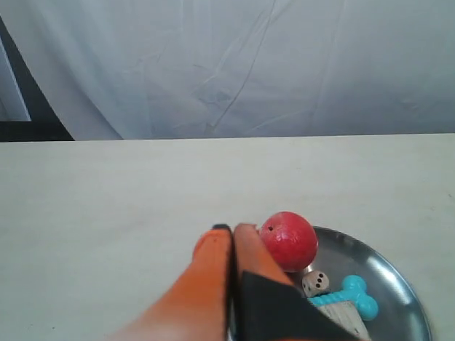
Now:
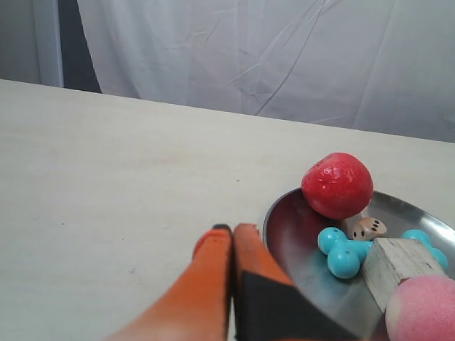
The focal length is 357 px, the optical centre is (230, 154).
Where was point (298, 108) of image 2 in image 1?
[260, 109]
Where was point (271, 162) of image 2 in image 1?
[232, 202]
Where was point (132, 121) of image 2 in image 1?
[96, 176]
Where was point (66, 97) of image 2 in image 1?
[28, 156]
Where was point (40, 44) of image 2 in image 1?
out of view
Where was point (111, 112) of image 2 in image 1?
[75, 167]
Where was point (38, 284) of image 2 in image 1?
out of view
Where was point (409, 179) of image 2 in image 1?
[358, 196]
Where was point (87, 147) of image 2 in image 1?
[58, 223]
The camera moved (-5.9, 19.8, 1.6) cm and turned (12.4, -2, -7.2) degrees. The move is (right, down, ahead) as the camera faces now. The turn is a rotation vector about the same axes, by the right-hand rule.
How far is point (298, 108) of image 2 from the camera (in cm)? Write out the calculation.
Same point in image 1: (260, 109)
Lens distortion: small
Corrected for the turn = (260, 109) rotated by (-12.4, 2, 7.2) degrees = (273, 191)
Disparity in y = 191 - 108 = 83 px
Pixels from centre = 191 - 154 = 37 px
Depth = (focal length * move down - pixels from centre * move ahead) / disparity = (357 * 19.8 - 37 * 1.6) / 83 = (7068.6 - 59.2) / 83 = 7009.4 / 83 = 84.5 cm
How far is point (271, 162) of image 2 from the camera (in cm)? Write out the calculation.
Same point in image 1: (232, 202)
Lens distortion: small
Corrected for the turn = (232, 202) rotated by (-12.4, 2, 7.2) degrees = (234, 285)
Disparity in y = 285 - 162 = 123 px
Pixels from centre = 285 - 154 = 131 px
Depth = (focal length * move down - pixels from centre * move ahead) / disparity = (357 * 19.8 - 131 * 1.6) / 123 = (7068.6 - 209.6) / 123 = 6859 / 123 = 55.8 cm
